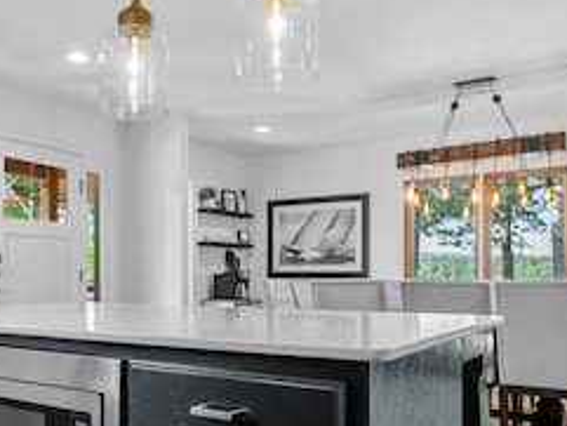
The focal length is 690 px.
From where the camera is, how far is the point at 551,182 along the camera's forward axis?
21.4 feet

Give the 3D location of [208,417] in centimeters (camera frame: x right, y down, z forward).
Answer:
(-14, 38, 124)

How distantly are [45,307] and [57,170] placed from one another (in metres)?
3.07

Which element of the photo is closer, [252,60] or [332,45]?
[252,60]

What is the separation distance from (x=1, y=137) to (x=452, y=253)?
4.27 metres

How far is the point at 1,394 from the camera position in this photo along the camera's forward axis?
1611 millimetres

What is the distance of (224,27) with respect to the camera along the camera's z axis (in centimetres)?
408

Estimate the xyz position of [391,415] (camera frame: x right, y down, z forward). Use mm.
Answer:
(184, 357, 1205)

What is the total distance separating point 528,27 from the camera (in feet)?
13.9

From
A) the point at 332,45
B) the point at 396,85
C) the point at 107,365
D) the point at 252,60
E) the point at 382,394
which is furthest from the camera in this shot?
the point at 396,85

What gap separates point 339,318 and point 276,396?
66 cm

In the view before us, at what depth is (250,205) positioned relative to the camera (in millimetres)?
7703

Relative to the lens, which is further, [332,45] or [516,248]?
[516,248]

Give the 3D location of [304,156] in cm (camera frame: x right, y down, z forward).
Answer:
(18, -56, 755)

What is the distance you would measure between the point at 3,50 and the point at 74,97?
1027 mm

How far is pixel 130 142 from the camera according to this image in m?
5.85

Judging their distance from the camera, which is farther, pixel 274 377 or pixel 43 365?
pixel 43 365

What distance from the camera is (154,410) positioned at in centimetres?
133

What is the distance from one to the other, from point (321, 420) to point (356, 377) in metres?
0.09

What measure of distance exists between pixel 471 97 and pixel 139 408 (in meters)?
4.76

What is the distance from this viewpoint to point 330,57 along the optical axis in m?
4.63

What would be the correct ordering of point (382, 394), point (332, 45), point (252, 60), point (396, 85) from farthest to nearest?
point (396, 85)
point (332, 45)
point (252, 60)
point (382, 394)

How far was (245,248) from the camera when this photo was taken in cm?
745
